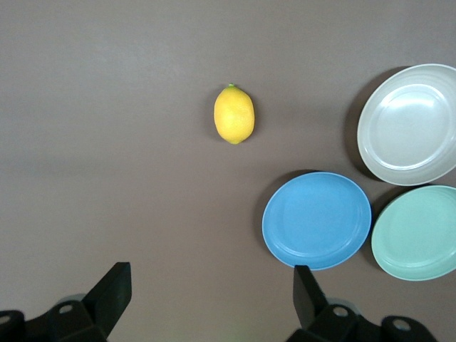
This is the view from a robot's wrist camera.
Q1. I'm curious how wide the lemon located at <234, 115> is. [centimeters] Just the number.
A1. 6.1

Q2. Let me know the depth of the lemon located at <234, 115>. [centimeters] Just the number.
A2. 41.5

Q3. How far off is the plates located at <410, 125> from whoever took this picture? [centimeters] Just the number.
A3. 46.4

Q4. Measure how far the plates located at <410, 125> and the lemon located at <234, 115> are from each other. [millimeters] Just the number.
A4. 303

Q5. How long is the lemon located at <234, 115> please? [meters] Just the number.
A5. 0.092

